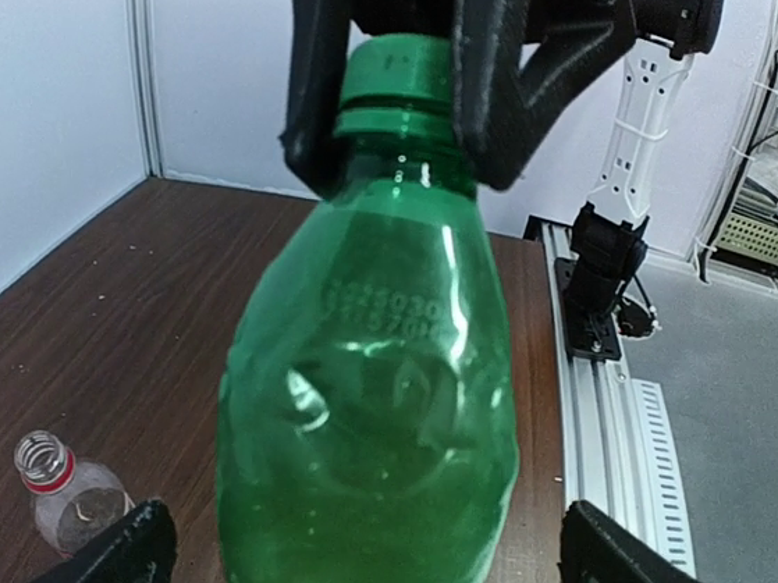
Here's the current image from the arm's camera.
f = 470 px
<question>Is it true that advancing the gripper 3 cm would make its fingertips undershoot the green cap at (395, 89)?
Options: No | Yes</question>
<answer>No</answer>
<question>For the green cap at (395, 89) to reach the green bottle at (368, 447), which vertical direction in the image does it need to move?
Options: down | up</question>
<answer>down</answer>
